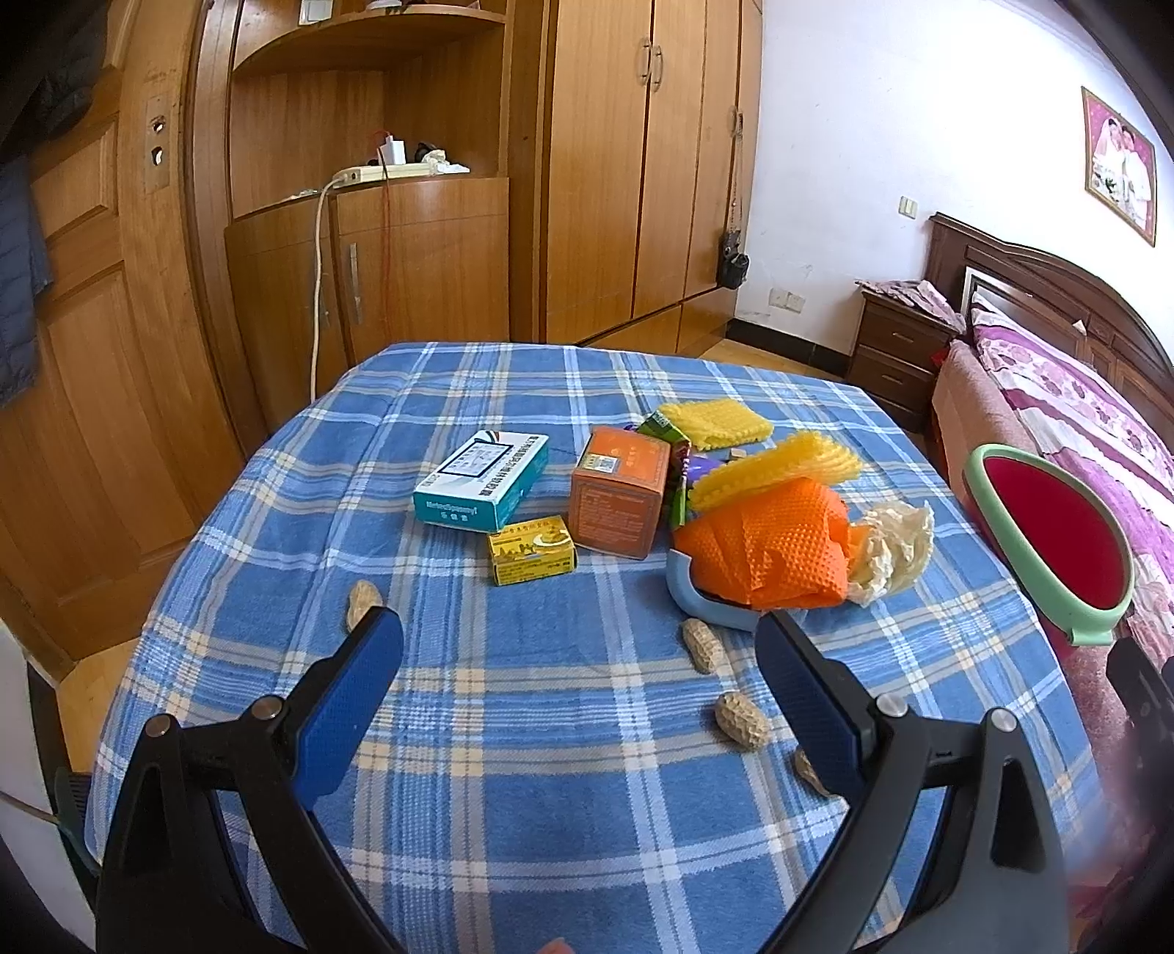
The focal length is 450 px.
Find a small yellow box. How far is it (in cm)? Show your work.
Pixel: (533, 558)
Edge pixels: (490, 559), (573, 541)
Size in the image = sqrt((573 - 490)^2 + (559 - 541)^2) = 85 px
True size: about 4.1 cm
Distance = focal length * true size / size in the image = 450 * 4.1 / 85 = 21.7 cm
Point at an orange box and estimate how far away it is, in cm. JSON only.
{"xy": [618, 491], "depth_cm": 21.3}
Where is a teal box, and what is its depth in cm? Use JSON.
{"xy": [481, 481], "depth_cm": 23.3}
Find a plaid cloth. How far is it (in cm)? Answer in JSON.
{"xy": [514, 771], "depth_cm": 14.5}
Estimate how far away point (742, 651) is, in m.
0.192
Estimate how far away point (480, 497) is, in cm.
21.9
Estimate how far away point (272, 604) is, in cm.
18.8
